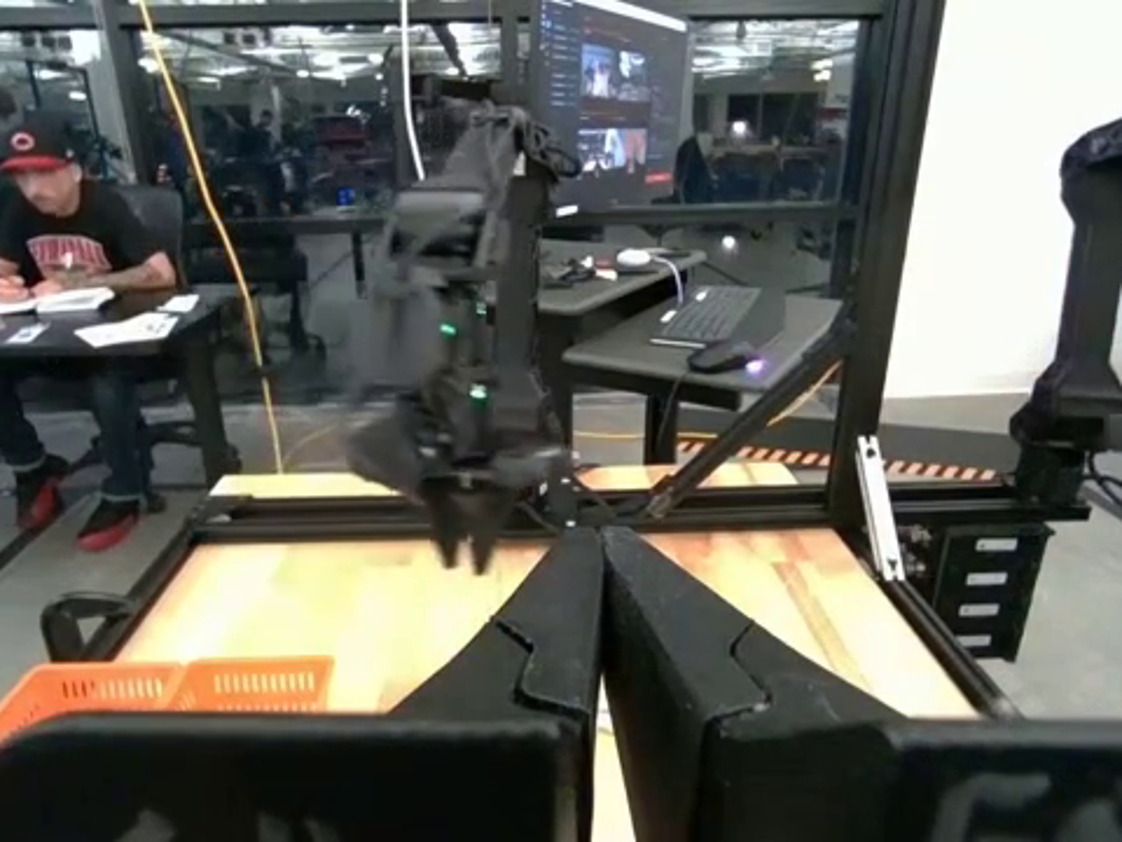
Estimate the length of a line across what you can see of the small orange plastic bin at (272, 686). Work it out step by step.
Real size ≈ 11.3 cm
Edge pixels: (176, 685), (326, 685)
Apparent size = 326 − 176 = 150 px
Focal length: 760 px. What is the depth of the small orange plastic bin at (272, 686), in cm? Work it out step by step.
Distance from the camera = focal length × real size / apparent size = 760 × 11.3 / 150 = 57.3 cm
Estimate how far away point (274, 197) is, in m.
3.330
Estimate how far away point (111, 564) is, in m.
2.391
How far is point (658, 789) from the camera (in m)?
0.073
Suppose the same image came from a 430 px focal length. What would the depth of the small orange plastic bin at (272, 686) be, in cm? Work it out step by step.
Distance from the camera = focal length × real size / apparent size = 430 × 11.3 / 150 = 32.4 cm
